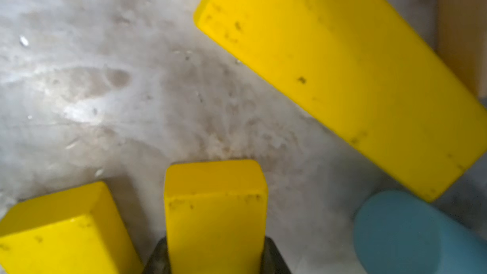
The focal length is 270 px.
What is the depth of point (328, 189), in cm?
9.6
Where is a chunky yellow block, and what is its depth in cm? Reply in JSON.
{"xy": [291, 8], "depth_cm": 5.8}
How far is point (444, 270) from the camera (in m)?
0.07
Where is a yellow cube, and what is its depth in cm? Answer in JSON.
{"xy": [215, 193], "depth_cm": 7.4}
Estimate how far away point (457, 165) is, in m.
0.08
